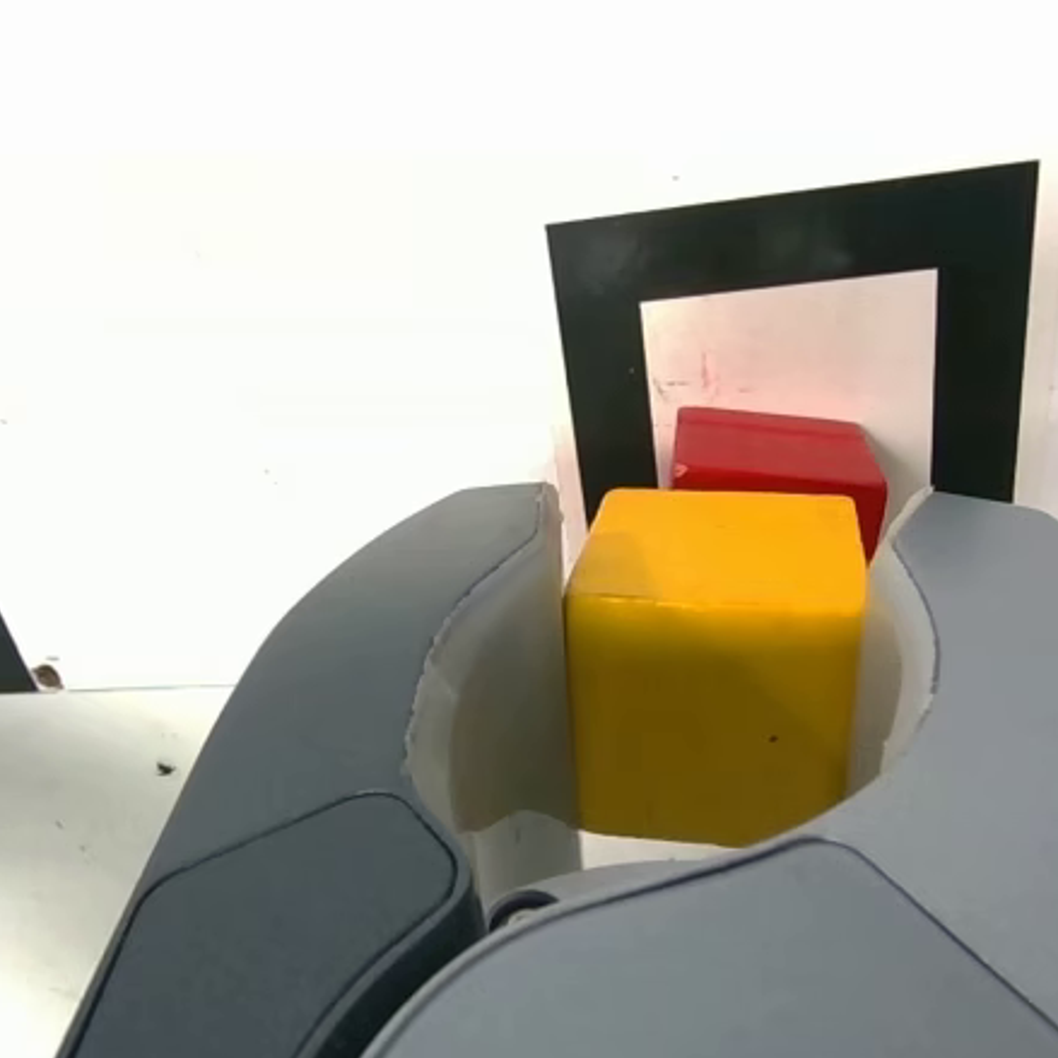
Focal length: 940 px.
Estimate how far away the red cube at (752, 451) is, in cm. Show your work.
Physical span ≈ 4.7 cm
Opposite edges: (676, 424), (887, 499)
Apparent span = √((887 − 676)² + (499 − 424)²) = 224 px
Distance from the camera = focal length × physical span / apparent span = 940 × 4.7 / 224 = 19.7 cm
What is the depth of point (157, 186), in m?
0.20
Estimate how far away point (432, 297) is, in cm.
20.8
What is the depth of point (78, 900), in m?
0.32
